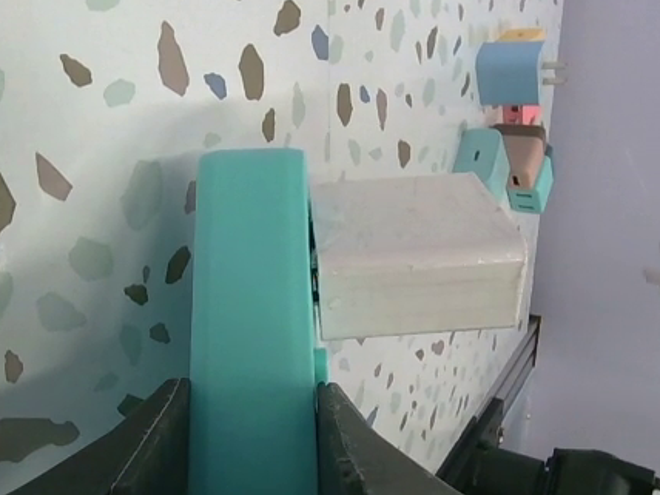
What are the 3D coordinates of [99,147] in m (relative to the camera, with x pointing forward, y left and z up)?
(0.160, 0.062, 0.027)

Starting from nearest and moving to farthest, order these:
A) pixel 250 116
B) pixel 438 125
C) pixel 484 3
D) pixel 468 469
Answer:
pixel 250 116 < pixel 438 125 < pixel 484 3 < pixel 468 469

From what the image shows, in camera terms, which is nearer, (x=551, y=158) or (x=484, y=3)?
(x=484, y=3)

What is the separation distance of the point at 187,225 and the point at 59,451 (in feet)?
0.257

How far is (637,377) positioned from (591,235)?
192 mm

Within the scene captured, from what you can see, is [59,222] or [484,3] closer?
[59,222]

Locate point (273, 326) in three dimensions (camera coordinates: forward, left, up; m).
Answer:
(0.144, 0.014, -0.019)

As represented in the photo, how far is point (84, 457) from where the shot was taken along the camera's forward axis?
0.296 ft

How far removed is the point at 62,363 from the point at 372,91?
7.93 inches

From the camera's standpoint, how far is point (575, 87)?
0.711 metres

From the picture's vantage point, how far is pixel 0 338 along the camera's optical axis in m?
0.139

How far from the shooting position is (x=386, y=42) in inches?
12.09

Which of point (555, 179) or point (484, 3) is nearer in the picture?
point (484, 3)

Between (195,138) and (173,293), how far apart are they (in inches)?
1.99

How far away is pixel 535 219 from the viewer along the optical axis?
28.33 inches

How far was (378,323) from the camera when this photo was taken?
0.167 m

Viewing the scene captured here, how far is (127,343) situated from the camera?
6.94 inches

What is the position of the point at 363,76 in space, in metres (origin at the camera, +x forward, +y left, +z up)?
(0.290, -0.015, 0.080)

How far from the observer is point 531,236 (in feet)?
2.325

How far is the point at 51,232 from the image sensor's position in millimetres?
149

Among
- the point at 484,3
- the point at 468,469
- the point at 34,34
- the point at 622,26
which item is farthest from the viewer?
the point at 622,26

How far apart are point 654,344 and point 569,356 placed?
100mm

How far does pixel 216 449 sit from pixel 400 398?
28.1cm
